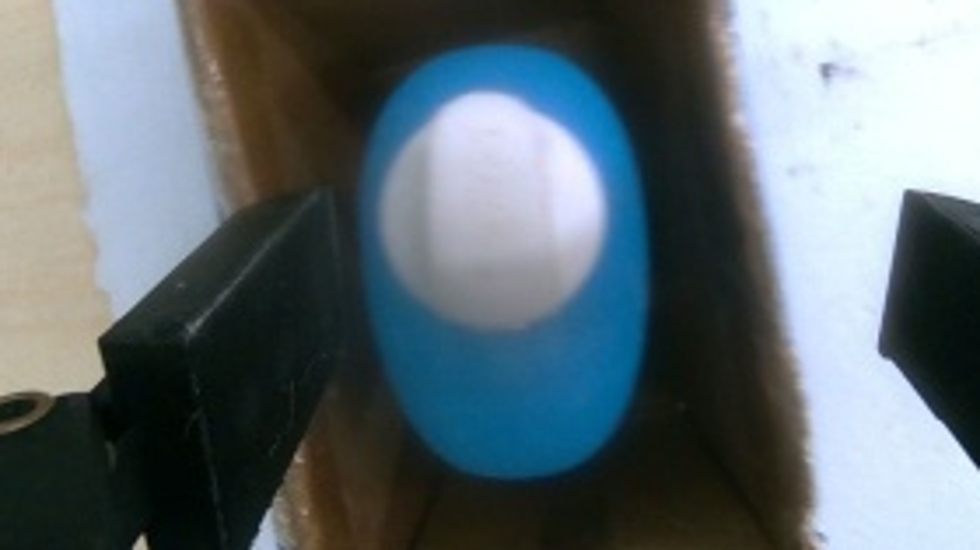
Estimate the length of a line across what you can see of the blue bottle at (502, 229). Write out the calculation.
Physical size: about 8.0 cm
Opposite edges: (502, 47), (502, 478)
Size in pixels = 478 - 47 = 431 px
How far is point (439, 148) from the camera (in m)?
0.103
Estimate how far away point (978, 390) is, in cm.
8.6
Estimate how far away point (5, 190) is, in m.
0.325
